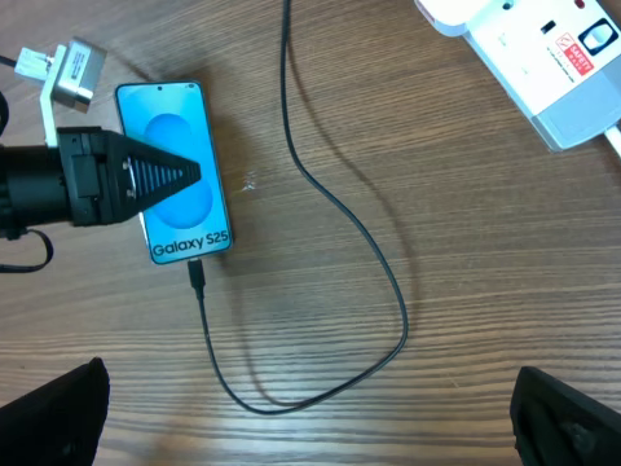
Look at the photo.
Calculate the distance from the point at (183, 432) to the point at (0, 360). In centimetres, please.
The distance is about 25.4 cm.

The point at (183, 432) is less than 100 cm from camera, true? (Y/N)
Y

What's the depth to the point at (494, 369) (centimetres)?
32.3 cm, roughly.

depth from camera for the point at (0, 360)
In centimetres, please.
Maybe 49.7 cm.

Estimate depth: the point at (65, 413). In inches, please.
The depth is 3.1 in.

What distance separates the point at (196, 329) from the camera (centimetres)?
40.2 cm or so.

